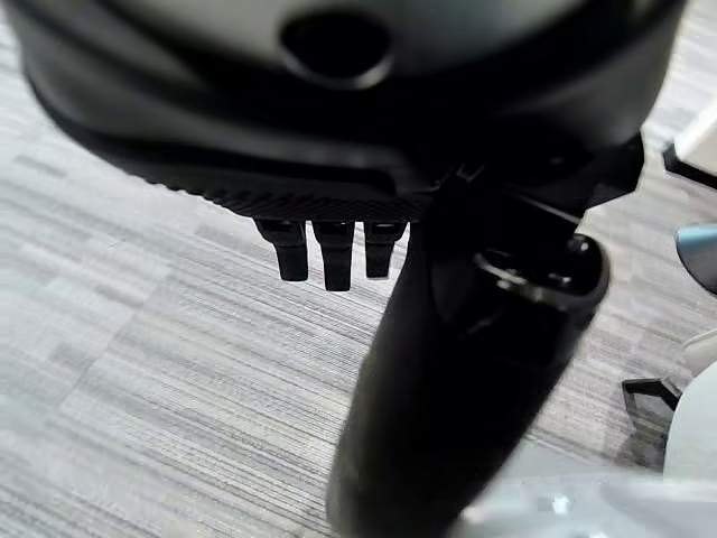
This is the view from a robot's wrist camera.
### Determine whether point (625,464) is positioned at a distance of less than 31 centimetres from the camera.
no

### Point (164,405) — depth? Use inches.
22.9 inches from the camera.

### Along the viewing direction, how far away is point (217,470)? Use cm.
Point (217,470) sits about 55.0 centimetres away.

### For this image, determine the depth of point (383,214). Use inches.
2.9 inches, roughly.

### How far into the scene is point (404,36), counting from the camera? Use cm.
Somewhere near 4.2 centimetres.

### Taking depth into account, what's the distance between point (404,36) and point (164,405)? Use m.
It's about 0.695 metres.

